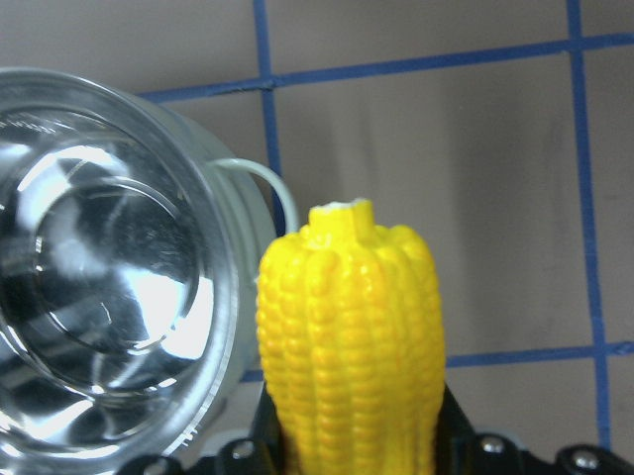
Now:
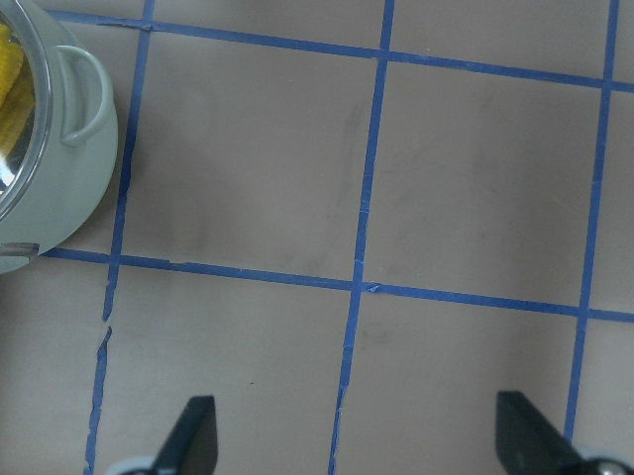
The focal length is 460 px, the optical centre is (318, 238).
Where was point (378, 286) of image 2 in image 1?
[629, 345]
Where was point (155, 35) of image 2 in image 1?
[280, 92]
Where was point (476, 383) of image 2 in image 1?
out of view
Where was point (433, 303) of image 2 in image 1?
out of view
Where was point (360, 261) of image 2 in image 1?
[598, 319]
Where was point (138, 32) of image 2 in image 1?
[258, 93]
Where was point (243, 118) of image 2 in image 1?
[410, 170]
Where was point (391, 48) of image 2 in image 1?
[584, 34]
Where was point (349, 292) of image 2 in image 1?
[591, 359]
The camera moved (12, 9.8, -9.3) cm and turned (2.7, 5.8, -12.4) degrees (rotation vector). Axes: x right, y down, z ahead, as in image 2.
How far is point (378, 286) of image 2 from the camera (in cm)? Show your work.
Same point in image 1: (629, 345)
Lens distortion: small
Without the rotation = (629, 345) rotated by (-2.7, -5.8, 12.4) degrees = (539, 418)
Parallax in x = 539 - 378 = 161 px
Pixels from centre = 539 - 318 = 221 px
Depth = (focal length * move right - pixels from centre * move ahead) / parallax = (460 * 12 - 221 * (-9.3)) / 161 = (5520 - (-2055.3)) / 161 = 7575.3 / 161 = 47.1 cm
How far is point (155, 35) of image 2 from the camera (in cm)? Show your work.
Same point in image 1: (280, 92)
Lens distortion: small
Without the rotation = (280, 92) rotated by (-2.7, -5.8, 12.4) degrees = (264, 104)
Parallax in x = 264 - 155 = 109 px
Pixels from centre = 264 - 318 = -54 px
Depth = (focal length * move right - pixels from centre * move ahead) / parallax = (460 * 12 - (-54) * (-9.3)) / 109 = (5520 - 502.2) / 109 = 5017.8 / 109 = 46.0 cm
